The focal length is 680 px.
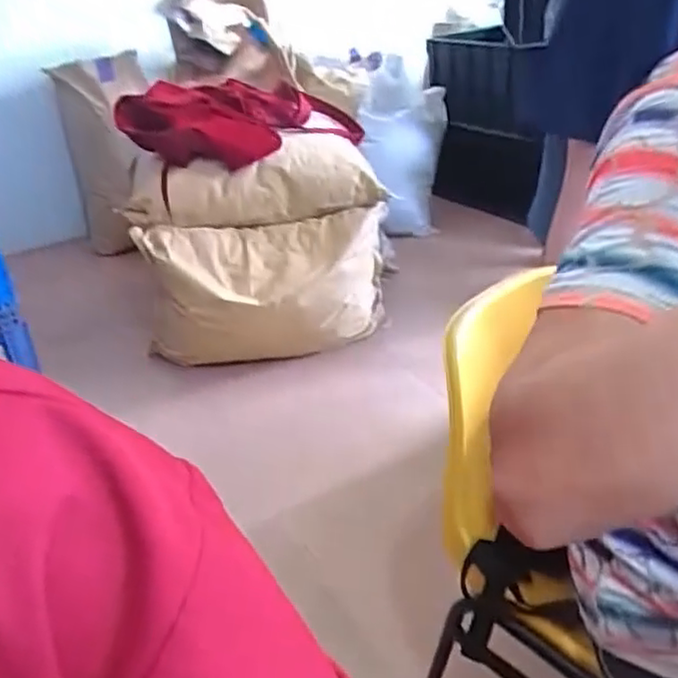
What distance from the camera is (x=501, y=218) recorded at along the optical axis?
2.36 metres

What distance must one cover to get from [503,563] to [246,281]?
1.03 meters

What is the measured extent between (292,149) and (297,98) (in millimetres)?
253

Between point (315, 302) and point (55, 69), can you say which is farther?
point (55, 69)

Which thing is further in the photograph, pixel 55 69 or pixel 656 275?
pixel 55 69

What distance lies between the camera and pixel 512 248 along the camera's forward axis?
2.23 m

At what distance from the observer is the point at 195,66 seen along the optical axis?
2.17 metres

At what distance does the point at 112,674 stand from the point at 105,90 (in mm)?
2188

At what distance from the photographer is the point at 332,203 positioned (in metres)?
1.71

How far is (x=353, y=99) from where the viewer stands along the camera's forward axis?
8.212 feet

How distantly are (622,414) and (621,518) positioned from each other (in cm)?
5.6

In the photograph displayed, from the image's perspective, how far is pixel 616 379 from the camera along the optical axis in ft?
1.16

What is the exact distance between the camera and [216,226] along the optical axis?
166.4 centimetres

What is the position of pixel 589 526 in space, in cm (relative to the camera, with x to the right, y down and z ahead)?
(13.5, 10.1, 36.5)

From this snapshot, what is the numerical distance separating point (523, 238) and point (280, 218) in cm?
91.8

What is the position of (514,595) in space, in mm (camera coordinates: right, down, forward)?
(198, 289, 765)

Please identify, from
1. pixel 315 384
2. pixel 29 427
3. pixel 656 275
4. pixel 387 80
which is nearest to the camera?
pixel 29 427

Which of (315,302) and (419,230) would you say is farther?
(419,230)

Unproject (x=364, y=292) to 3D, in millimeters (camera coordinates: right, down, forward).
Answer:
(64, -117, 1694)

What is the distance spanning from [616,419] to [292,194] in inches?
56.22

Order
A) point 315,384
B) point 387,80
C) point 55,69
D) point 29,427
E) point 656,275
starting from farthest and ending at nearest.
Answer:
1. point 387,80
2. point 55,69
3. point 315,384
4. point 656,275
5. point 29,427

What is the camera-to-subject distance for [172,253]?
1.56m

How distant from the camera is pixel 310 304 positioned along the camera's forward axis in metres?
1.61
